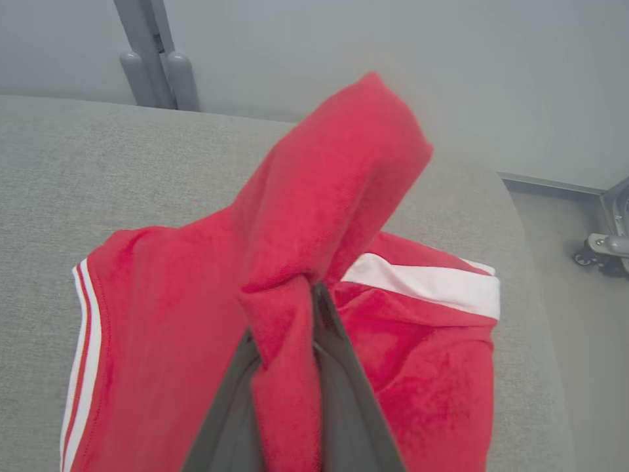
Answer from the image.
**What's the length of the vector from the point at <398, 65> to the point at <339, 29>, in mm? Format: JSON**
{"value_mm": 102}

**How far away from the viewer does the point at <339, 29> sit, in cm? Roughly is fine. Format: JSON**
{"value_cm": 46}

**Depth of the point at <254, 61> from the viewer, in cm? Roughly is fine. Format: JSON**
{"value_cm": 50}

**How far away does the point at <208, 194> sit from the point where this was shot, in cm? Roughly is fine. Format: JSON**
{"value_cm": 27}

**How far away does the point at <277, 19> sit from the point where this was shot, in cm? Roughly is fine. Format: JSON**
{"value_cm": 45}

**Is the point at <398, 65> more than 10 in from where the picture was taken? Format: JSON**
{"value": true}

